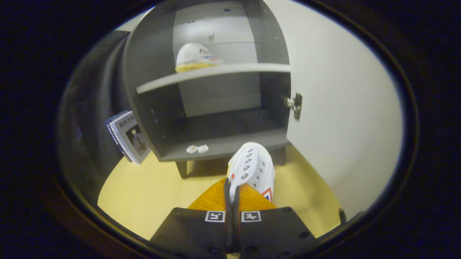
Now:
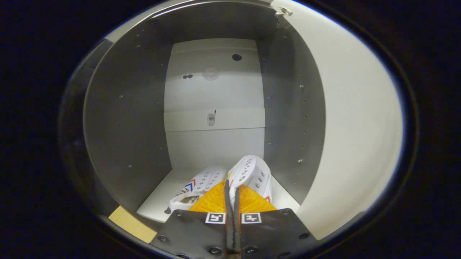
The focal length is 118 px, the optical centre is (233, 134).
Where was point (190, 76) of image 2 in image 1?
[193, 21]
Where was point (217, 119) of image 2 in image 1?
[215, 40]
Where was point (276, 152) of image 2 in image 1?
[263, 51]
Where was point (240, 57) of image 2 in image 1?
[229, 10]
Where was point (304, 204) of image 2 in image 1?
[289, 62]
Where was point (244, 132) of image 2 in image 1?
[237, 47]
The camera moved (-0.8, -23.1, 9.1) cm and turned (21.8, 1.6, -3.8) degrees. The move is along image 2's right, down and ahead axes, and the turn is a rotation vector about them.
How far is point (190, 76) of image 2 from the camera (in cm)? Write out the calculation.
In image 1: (193, 21)
Lens distortion: too large to triangulate
Depth ≈ 32.7 cm
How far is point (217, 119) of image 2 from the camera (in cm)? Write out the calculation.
In image 1: (215, 40)
Lens distortion: too large to triangulate
Depth ≈ 35.7 cm
